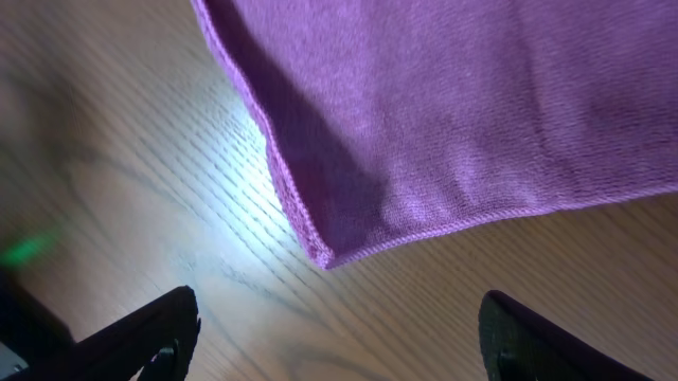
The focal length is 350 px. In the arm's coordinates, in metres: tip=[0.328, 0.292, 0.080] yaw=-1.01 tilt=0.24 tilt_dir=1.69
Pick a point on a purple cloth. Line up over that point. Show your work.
Purple cloth: pixel (458, 114)
Going straight down, the gripper lands at: (374, 205)
Error right in the image ≈ 0.036 m
Error up in the image ≈ 0.046 m
Image right, in the arm's axes = (cos(yaw), sin(yaw)) = (cos(-1.01), sin(-1.01)) = (0.532, -0.847)
Image up, in the arm's axes = (-sin(yaw), cos(yaw)) = (0.847, 0.532)
Move = error right × image right + error up × image up = 0.036 × (0.532, -0.847) + 0.046 × (0.847, 0.532) = (0.058, -0.006) m
New position = tip + move = (0.328, 0.292) + (0.058, -0.006) = (0.386, 0.286) m
Length of the move = √(0.058² + (-0.006)²) = 0.058 m
Lined up before moving (within 0.02 m)? 0.058 ≥ 0.02, so no
